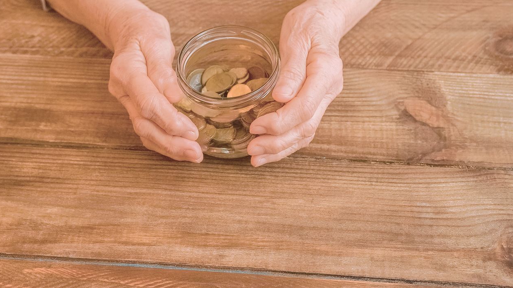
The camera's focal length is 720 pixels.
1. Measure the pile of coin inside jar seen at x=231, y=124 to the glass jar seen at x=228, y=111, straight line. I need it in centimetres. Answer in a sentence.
The actual distance between the pile of coin inside jar seen at x=231, y=124 and the glass jar seen at x=228, y=111 is close to 2.5 centimetres.
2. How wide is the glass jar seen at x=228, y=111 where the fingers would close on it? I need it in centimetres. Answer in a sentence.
The real width of the glass jar seen at x=228, y=111 is roughly 7.5 centimetres.
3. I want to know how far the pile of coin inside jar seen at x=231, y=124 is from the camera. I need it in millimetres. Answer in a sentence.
The pile of coin inside jar seen at x=231, y=124 is at a depth of 570 millimetres.
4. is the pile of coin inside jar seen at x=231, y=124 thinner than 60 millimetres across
No.
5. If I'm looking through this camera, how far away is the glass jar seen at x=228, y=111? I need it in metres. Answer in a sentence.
The glass jar seen at x=228, y=111 is at a depth of 0.548 metres.
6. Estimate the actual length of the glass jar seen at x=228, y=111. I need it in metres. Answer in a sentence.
At its longest, the glass jar seen at x=228, y=111 measures roughly 0.106 metres.
